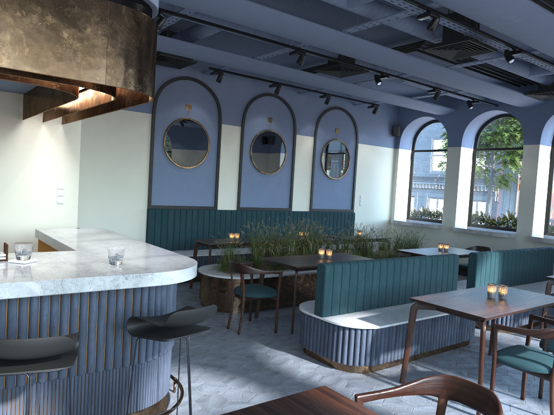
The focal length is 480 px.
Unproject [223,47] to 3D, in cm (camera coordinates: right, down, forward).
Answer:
(-90, -268, 802)

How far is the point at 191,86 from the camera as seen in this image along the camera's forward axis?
26.6 ft

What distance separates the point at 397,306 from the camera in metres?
5.09

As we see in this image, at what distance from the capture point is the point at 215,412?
3.45m

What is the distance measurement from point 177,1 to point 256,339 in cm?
352

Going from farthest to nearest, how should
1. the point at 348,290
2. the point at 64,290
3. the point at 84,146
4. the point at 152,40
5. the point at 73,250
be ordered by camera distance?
1. the point at 84,146
2. the point at 348,290
3. the point at 73,250
4. the point at 152,40
5. the point at 64,290

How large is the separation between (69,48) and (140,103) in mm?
860

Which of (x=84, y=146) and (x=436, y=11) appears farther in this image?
(x=84, y=146)

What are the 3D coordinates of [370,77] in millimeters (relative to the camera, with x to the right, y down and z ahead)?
(1849, -2588, 9505)

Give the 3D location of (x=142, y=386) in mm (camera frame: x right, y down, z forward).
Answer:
(-870, 1161, 3106)

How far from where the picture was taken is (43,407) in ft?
8.99

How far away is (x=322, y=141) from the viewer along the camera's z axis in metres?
10.0

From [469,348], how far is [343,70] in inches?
169

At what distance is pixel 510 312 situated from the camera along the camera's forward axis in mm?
3833

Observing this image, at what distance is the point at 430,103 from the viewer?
31.5 ft

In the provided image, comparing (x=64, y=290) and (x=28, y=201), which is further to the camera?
(x=28, y=201)

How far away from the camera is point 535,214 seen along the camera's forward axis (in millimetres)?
8924

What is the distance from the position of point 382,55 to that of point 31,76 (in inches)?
179

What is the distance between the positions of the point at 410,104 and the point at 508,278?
13.8 ft

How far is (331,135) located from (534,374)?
720cm

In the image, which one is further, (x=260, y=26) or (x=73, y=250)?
(x=260, y=26)

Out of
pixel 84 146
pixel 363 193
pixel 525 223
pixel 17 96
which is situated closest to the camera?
pixel 17 96

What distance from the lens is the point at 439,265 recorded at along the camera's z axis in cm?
552
